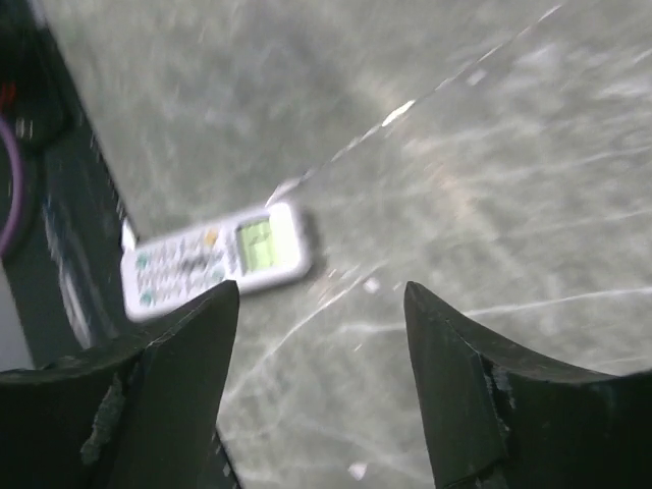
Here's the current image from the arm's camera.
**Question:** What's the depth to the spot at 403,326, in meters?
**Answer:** 0.234

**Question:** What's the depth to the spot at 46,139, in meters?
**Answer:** 0.331

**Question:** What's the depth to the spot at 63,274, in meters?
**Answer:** 0.307

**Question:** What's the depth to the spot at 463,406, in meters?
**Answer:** 0.080

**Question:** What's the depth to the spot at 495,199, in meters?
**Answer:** 0.230

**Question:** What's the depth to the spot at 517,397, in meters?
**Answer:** 0.056

